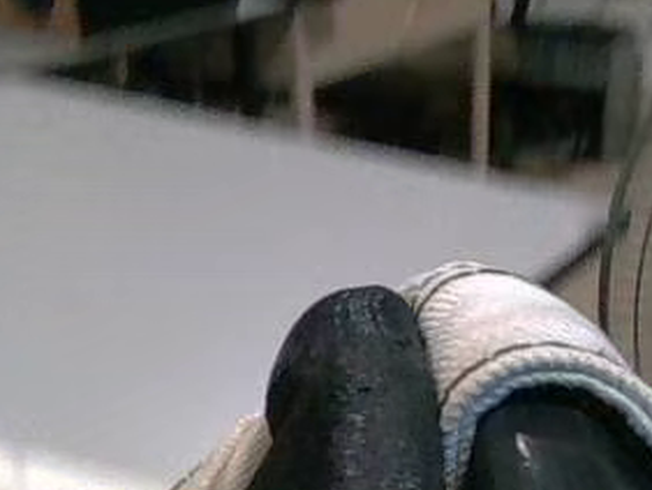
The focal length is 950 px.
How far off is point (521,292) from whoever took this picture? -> 9.0 cm, roughly.
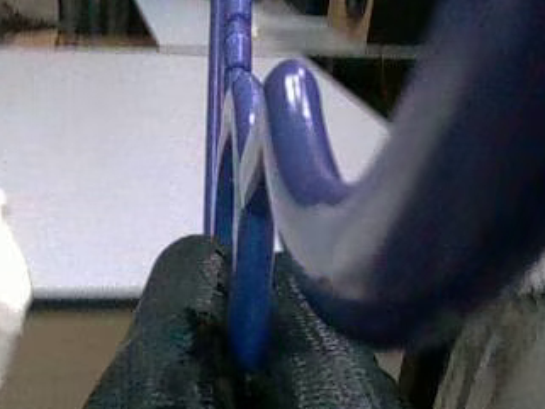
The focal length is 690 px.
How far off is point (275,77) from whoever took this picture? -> 7.1 cm, roughly.
